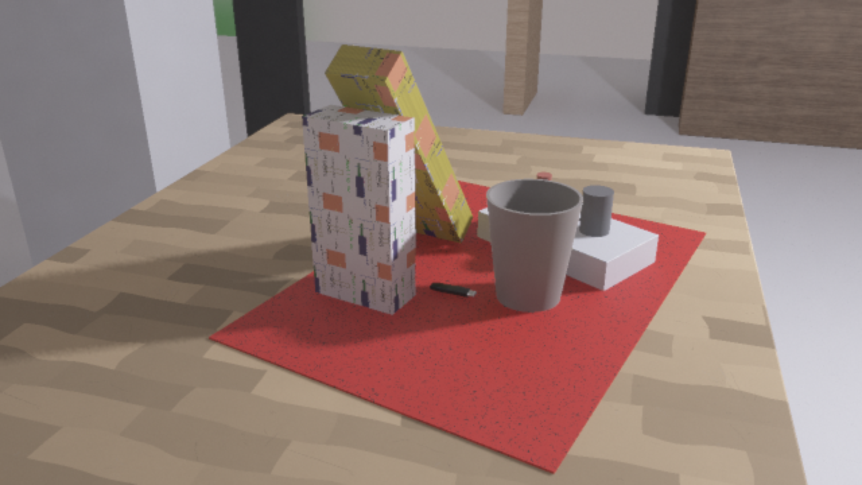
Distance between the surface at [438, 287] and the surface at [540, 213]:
121 millimetres
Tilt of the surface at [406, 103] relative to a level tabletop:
90 degrees
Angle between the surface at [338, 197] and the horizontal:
90 degrees
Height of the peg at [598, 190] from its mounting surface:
45 millimetres
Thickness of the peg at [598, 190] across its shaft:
31 millimetres
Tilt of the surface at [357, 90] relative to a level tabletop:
55 degrees
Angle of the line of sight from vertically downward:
64 degrees
